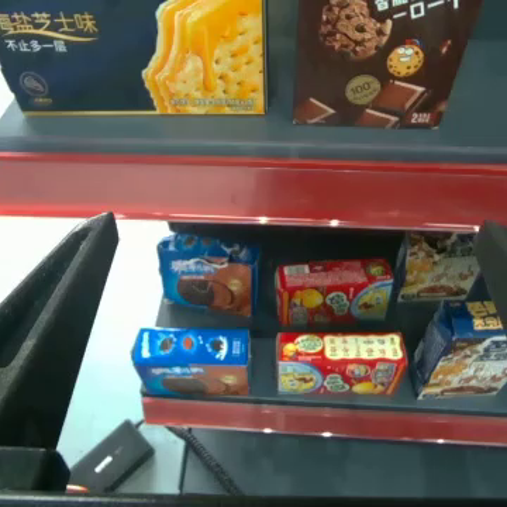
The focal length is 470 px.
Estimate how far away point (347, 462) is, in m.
0.908
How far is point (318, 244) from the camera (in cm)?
61.9
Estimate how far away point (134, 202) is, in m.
0.277
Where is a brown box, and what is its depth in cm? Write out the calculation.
Pixel: (379, 47)
Edge pixels: (297, 64), (459, 64)
Apparent span = 459 - 297 = 162 px
True span: about 8.2 cm
Depth = focal length * true span / apparent span = 470 * 8.2 / 162 = 23.8 cm
